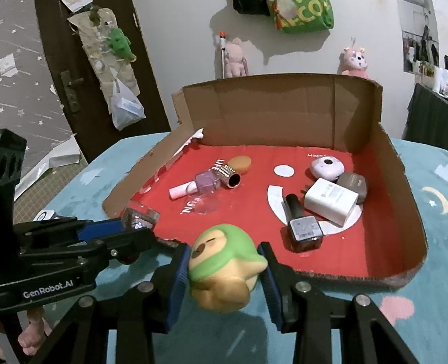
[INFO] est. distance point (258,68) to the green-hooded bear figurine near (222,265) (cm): 131.9
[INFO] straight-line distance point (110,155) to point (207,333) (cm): 56.1
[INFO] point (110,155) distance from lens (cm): 55.4
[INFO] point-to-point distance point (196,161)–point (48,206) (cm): 43.3
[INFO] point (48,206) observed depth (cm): 41.1
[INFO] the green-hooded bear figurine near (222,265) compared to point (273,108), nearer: green-hooded bear figurine near (222,265)
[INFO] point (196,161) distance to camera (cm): 39.3
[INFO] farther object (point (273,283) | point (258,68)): point (258,68)
